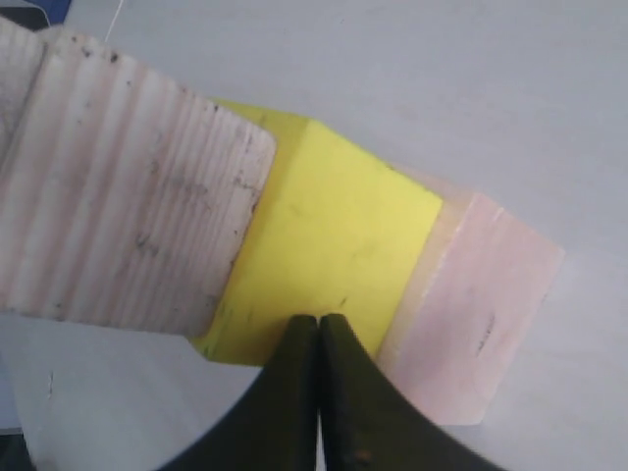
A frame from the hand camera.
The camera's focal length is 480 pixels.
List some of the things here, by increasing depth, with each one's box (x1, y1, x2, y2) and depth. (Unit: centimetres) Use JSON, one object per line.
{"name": "yellow block", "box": [196, 103, 443, 365], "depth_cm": 12.0}
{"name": "pink block", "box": [377, 172, 564, 425], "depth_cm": 15.3}

